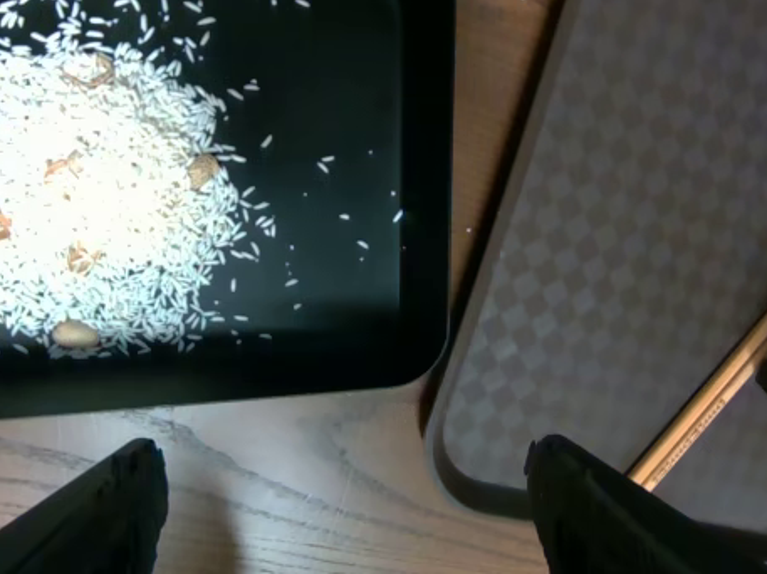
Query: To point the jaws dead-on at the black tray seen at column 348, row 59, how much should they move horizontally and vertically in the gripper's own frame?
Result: Right by 0.003 m / up by 0.051 m.
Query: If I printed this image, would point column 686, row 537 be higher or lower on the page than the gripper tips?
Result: Lower.
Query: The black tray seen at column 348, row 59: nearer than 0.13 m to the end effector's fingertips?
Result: No.
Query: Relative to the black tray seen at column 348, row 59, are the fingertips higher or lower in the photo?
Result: Lower.
